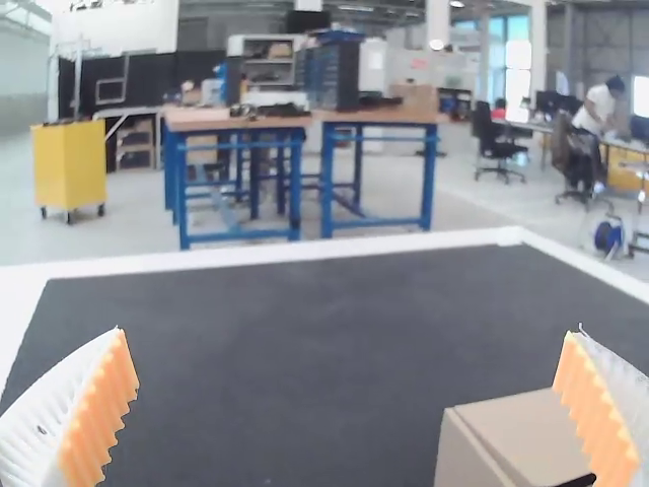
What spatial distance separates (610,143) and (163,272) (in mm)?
5731

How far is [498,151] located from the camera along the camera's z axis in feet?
23.685

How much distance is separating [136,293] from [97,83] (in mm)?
7441

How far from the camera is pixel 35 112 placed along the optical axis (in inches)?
276.18

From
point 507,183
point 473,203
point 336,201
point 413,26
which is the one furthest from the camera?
point 413,26

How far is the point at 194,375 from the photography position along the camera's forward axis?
60.8 cm

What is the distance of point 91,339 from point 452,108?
816.9cm

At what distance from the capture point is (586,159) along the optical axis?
19.033 ft

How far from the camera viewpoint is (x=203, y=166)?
18.250 ft

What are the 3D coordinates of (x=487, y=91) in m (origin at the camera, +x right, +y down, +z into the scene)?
(2.153, -2.535, 8.247)

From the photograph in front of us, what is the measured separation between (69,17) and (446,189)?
5999 mm

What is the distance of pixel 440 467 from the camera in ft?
1.308

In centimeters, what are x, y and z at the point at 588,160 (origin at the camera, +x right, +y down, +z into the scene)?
(271.8, -105.5, 578.1)

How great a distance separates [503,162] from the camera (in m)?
7.201

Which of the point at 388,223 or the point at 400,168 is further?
the point at 400,168

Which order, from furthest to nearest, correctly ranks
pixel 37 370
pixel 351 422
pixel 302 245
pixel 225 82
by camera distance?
1. pixel 225 82
2. pixel 302 245
3. pixel 37 370
4. pixel 351 422

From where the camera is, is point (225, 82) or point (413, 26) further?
point (413, 26)

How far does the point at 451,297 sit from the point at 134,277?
54.5 cm

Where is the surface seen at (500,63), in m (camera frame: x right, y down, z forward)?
(2.363, -2.985, 8.071)

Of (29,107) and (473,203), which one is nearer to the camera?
(473,203)

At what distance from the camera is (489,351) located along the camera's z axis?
2.288ft

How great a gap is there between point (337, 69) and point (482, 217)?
2357mm

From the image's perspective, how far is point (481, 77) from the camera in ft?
26.837
